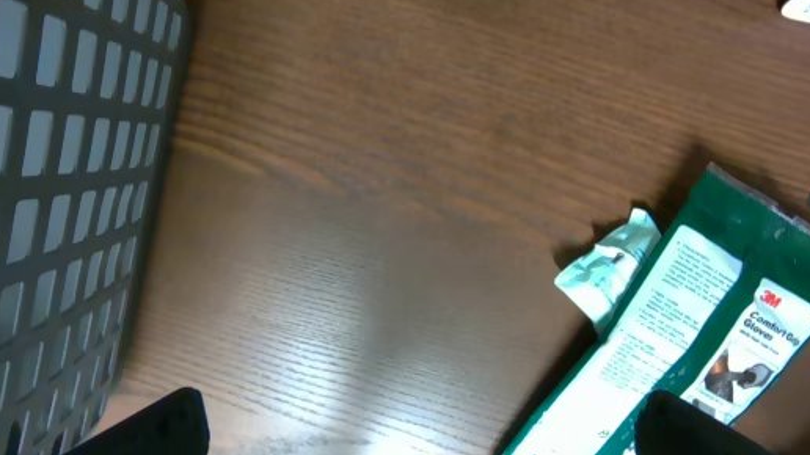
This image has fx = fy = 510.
Under 200 mm from my fingertips to the packet seen at (x=594, y=281)? Return JSON.
Answer:
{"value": false}
